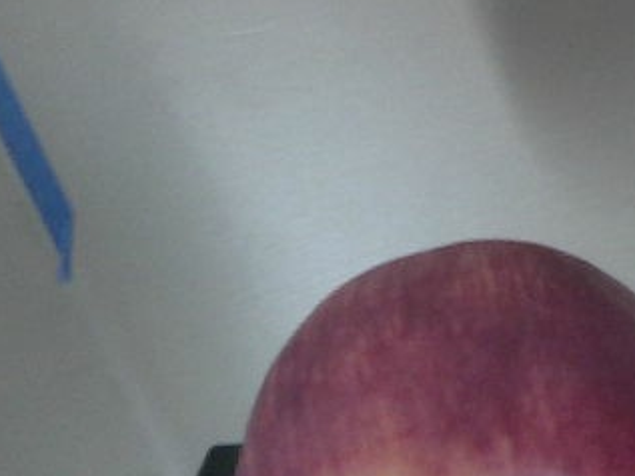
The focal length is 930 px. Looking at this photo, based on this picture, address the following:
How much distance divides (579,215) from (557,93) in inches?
1.37

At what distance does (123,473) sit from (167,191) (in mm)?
98

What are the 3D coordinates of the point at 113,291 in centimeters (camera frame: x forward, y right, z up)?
(28.2, -5.9, -1.5)

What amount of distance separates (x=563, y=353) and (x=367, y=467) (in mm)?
27

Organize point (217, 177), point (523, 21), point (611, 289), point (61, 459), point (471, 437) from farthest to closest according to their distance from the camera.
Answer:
1. point (61, 459)
2. point (217, 177)
3. point (523, 21)
4. point (611, 289)
5. point (471, 437)

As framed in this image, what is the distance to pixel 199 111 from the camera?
0.837ft

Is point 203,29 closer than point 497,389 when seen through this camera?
No

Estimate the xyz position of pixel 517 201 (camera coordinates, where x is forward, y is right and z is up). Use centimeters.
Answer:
(24.9, 5.4, 1.0)

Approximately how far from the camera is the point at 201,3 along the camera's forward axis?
0.243m

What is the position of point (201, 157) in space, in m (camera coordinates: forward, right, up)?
(0.261, -0.032, 0.023)

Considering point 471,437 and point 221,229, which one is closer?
point 471,437

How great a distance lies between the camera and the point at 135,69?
25.4 cm

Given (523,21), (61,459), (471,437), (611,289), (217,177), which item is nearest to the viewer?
(471,437)

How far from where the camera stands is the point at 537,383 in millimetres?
110

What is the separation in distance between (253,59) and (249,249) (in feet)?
0.181

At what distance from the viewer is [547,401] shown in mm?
108

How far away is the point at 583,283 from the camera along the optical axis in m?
0.130

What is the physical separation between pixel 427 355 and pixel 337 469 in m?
0.017

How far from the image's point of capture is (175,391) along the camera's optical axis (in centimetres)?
29.2

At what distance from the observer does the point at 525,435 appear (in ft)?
0.343

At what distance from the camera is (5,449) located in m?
0.312

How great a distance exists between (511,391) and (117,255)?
7.35 inches

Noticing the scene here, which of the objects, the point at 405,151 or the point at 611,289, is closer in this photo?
the point at 611,289
